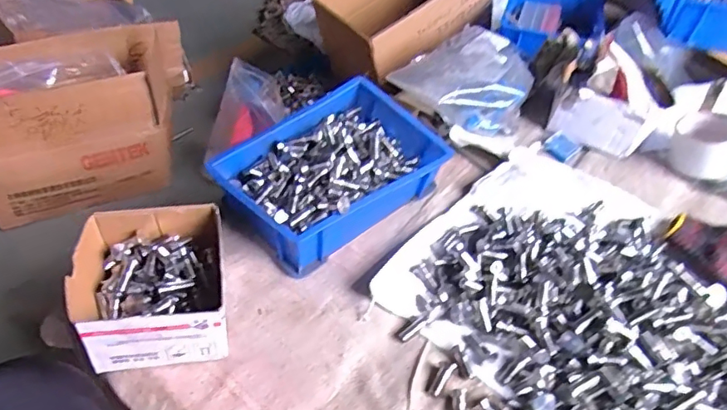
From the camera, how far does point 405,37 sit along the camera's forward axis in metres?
1.067

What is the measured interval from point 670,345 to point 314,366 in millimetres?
359

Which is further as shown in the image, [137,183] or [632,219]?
[137,183]

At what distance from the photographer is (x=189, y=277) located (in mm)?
561

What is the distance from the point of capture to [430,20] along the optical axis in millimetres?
1074

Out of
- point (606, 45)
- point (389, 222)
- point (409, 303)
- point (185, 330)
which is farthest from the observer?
point (606, 45)

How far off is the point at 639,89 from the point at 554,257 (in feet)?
1.168

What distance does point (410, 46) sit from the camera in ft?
3.580

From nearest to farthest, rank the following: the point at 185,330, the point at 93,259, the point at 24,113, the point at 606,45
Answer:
the point at 185,330, the point at 93,259, the point at 606,45, the point at 24,113

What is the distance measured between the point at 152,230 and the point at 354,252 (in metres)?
0.237

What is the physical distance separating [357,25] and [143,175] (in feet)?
1.910

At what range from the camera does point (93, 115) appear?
101.2 cm

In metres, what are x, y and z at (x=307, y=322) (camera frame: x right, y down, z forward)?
(-0.061, 0.127, 0.582)

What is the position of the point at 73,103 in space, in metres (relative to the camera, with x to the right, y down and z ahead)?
(-0.535, -0.187, 0.978)

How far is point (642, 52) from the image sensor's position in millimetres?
924

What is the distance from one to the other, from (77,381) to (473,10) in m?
1.010

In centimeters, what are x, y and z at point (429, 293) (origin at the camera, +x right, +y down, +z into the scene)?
(7.6, 10.4, 63.4)

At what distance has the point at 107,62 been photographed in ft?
3.998

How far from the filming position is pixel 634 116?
0.815 meters

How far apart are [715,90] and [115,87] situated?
987 millimetres

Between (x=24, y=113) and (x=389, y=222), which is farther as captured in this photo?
(x=24, y=113)

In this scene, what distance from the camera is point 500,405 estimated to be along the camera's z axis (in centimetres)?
53.5

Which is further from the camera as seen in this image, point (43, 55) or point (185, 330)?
point (43, 55)
